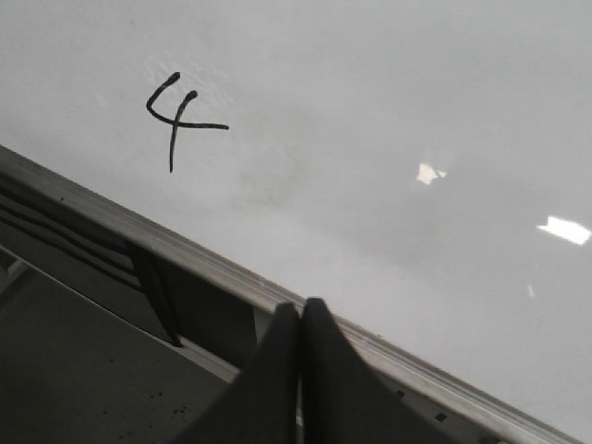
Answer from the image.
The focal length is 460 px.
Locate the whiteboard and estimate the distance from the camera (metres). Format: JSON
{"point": [394, 106], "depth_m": 0.255}
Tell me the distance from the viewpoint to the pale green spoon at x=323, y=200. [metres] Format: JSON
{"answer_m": null}
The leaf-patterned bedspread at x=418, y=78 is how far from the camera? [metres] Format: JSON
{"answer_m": null}
